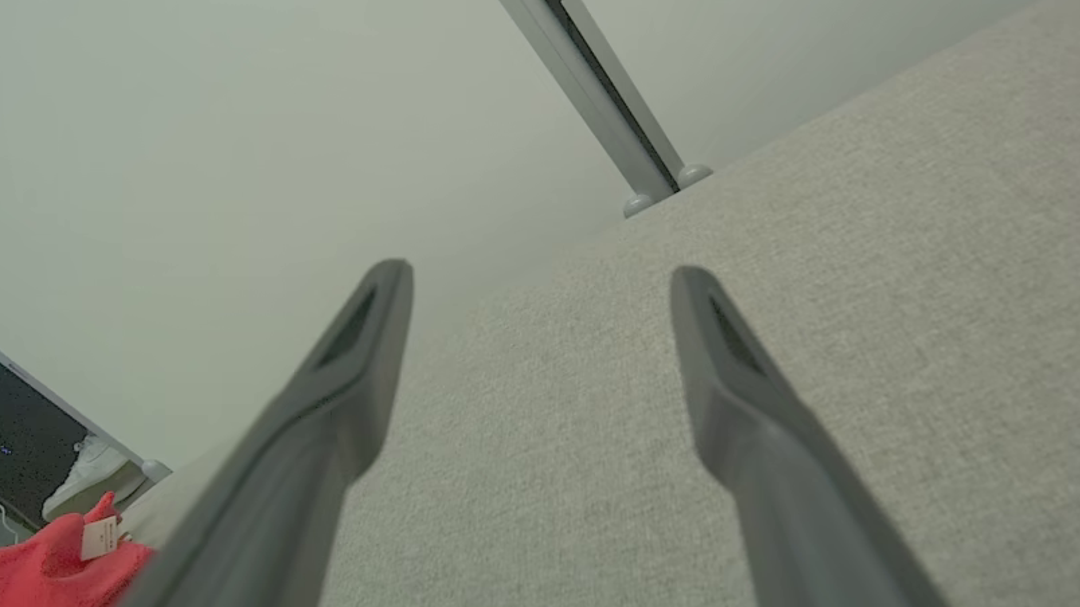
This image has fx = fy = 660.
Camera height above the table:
19.0 cm
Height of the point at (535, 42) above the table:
7.1 cm
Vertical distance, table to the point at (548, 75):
3.6 cm
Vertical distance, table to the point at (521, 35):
8.3 cm
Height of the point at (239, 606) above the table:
15.8 cm
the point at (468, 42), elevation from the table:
10.7 cm
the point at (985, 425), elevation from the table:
0.0 cm
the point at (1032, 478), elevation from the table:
0.0 cm
